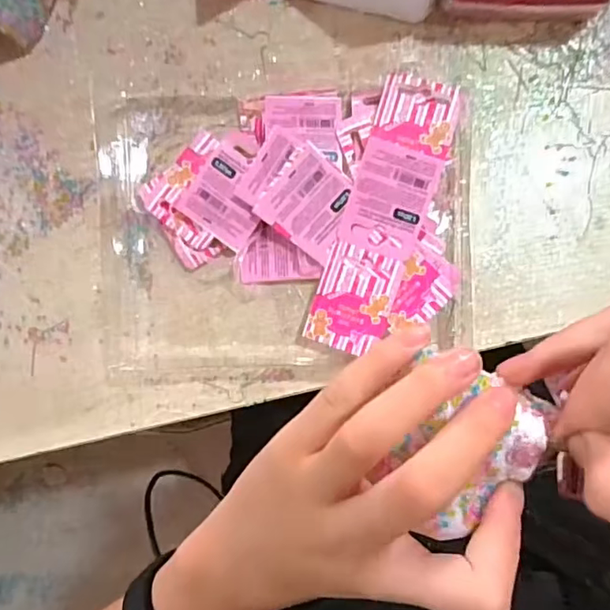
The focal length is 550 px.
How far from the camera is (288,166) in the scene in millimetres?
322

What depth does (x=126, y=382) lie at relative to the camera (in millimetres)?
349

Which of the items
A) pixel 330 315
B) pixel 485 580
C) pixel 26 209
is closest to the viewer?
pixel 485 580

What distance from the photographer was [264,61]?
34.8 cm

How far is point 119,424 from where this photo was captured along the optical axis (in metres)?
0.35

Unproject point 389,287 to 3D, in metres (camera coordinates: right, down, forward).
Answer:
(0.049, -0.009, 0.322)

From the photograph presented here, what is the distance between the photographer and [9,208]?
358 millimetres

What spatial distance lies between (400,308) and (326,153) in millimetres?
99

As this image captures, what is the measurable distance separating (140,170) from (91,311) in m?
0.09

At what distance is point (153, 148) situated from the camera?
1.146 feet

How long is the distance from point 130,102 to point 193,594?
28.2 centimetres

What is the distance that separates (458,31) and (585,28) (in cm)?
7.2

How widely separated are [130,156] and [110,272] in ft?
0.24

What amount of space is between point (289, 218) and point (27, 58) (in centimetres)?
19.6

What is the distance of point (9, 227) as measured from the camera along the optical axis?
0.36m

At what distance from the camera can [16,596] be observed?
3.555 ft

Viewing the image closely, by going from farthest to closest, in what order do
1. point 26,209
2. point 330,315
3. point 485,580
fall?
point 26,209
point 330,315
point 485,580

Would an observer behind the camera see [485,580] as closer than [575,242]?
Yes

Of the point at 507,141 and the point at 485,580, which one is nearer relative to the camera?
the point at 485,580

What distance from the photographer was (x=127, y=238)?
1.144 feet

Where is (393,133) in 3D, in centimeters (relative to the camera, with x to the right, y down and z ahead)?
(5.0, -9.4, 31.8)

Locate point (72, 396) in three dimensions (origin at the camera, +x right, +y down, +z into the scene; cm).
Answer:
(-14.9, 6.0, 35.0)
